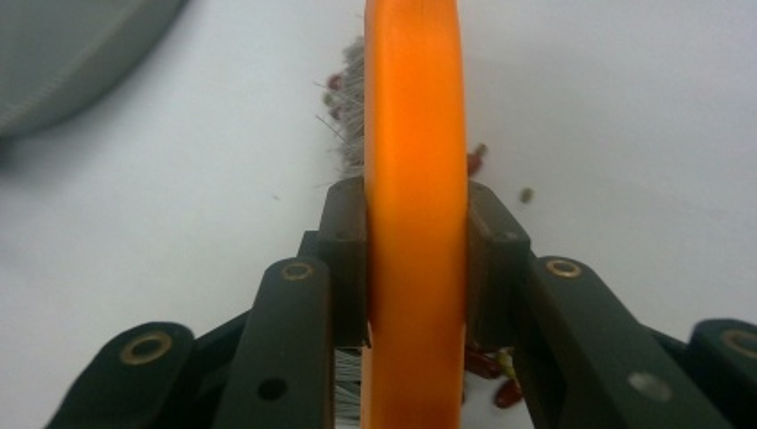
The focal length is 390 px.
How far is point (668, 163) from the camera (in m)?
0.131
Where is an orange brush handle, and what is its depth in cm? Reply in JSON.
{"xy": [416, 179], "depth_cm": 7.3}
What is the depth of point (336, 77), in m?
0.172
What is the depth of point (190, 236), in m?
0.171
